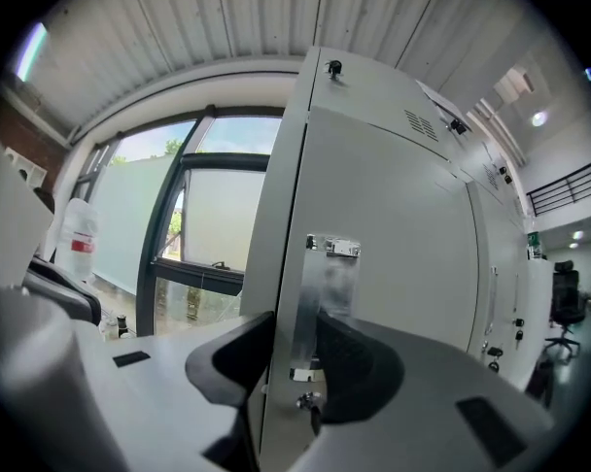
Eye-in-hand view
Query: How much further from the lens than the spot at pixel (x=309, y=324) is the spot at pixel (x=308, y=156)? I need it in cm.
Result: 3.5
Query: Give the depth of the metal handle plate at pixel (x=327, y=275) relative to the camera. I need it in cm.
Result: 10.7
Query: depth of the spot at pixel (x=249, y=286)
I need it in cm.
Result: 11.2
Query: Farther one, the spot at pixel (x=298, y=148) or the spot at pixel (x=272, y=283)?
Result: spot at pixel (x=298, y=148)
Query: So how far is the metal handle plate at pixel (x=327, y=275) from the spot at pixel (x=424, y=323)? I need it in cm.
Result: 12.0
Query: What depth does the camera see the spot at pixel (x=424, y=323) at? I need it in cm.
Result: 10.4
